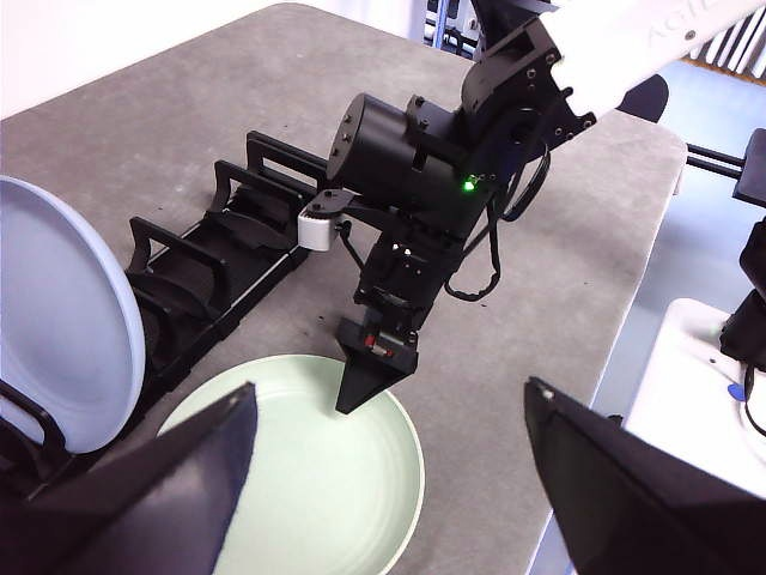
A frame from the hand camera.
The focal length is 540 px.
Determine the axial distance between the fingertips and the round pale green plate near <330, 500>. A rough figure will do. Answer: 0.21 m forward.
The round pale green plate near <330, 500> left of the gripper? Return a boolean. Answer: true
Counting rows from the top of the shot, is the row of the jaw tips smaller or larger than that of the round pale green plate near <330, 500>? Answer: Smaller.
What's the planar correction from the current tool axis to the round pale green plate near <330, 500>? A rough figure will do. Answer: 0.05 m left; 0.22 m down.
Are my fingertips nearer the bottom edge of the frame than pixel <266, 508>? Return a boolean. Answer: False.
